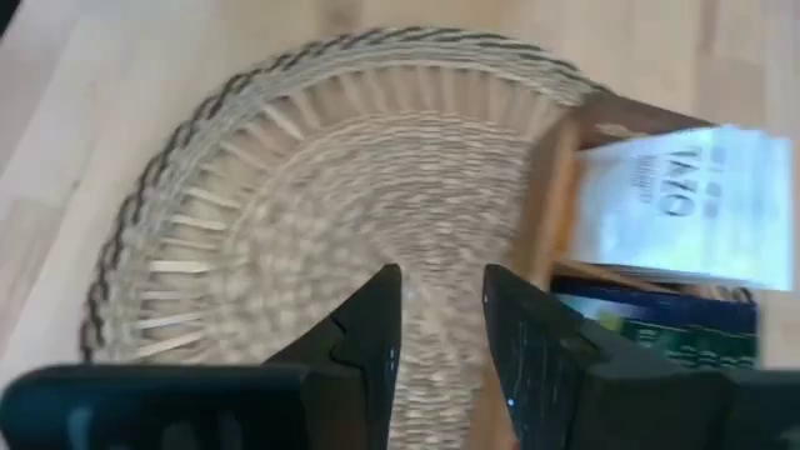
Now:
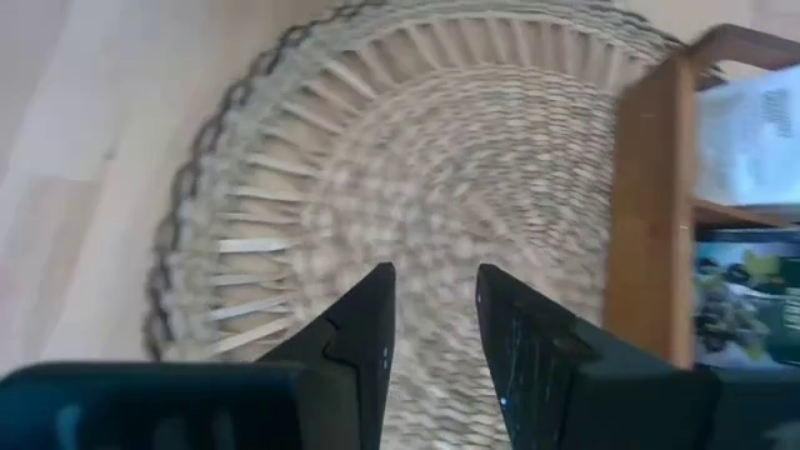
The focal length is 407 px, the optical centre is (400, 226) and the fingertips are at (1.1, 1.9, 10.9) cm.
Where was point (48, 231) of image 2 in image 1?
[17, 247]
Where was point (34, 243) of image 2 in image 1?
[5, 255]
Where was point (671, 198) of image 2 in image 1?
[534, 250]
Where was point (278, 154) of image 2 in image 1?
[211, 188]
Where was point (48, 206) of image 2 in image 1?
[21, 225]
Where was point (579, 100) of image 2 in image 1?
[496, 146]
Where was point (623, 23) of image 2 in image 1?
[552, 71]
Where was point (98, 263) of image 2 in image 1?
[52, 275]
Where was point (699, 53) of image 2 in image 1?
[584, 114]
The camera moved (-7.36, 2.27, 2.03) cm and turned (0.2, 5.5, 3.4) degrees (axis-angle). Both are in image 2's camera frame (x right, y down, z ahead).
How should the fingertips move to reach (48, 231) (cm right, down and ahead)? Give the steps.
Same point in image 1: (17, 247)
Lens distortion: small
Corrected for the turn = (17, 247) rotated by (-0.2, -5.5, -3.4) degrees = (-62, 277)
Shift in x = -62 − 48 = -110 px
Pixels from centre = -62 − 400 = -462 px
Depth = (focal length × move right − pixels from centre × move ahead) / shift = (407 × (-7.36) − (-462) × 2.03) / (-110) = (-2995.52 − (-937.86)) / (-110) = -2057.66 / (-110) = 18.7 cm
Right of the camera ≈ -16.4 cm
Down from the camera ≈ 0.3 cm
From the fingertips = (right, down, depth) − fingertips = (-16.4, 0.3, 18.7) − (1.1, 1.9, 10.9) = (-17.5, -1.6, 7.8) cm
Would the fingertips close on that exact spot? no
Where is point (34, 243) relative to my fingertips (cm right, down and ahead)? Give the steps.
Same point in image 1: (5, 255)
Lens distortion: small
Corrected for the turn = (5, 255) rotated by (-0.2, -5.5, -3.4) degrees = (-76, 287)
Shift in x = -76 − 34 = -110 px
Pixels from centre = -76 − 400 = -476 px
Depth = (focal length × move right − pixels from centre × move ahead) / shift = (407 × (-7.36) − (-476) × 2.03) / (-110) = (-2995.52 − (-966.28)) / (-110) = -2029.24 / (-110) = 18.4 cm
Right of the camera ≈ -16.8 cm
Down from the camera ≈ 0.8 cm
From the fingertips = (right, down, depth) − fingertips = (-16.8, 0.8, 18.4) − (1.1, 1.9, 10.9) = (-17.9, -1.1, 7.5) cm
Would the fingertips close on that exact spot? no
